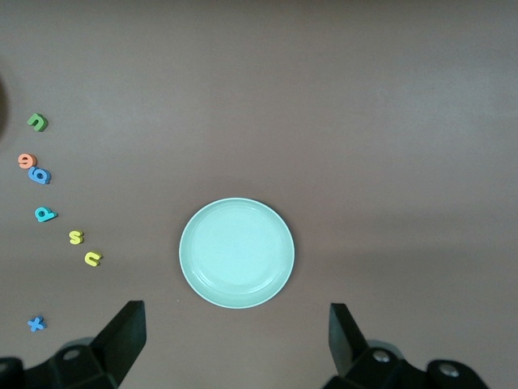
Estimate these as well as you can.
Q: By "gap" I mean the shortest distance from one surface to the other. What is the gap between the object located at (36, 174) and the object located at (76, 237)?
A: 9.3 centimetres
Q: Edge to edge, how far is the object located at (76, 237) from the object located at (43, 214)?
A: 3.8 centimetres
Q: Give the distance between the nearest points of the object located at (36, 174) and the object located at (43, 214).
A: 4.1 centimetres
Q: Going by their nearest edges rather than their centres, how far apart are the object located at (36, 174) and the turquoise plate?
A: 25.3 centimetres
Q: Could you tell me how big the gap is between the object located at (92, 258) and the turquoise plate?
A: 14.8 centimetres
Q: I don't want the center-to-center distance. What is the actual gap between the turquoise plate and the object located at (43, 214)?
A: 22.9 centimetres
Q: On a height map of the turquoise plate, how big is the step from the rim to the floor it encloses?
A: 1.8 centimetres
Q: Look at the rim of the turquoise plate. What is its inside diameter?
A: 18.8 centimetres
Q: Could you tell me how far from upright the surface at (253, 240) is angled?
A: 89 degrees
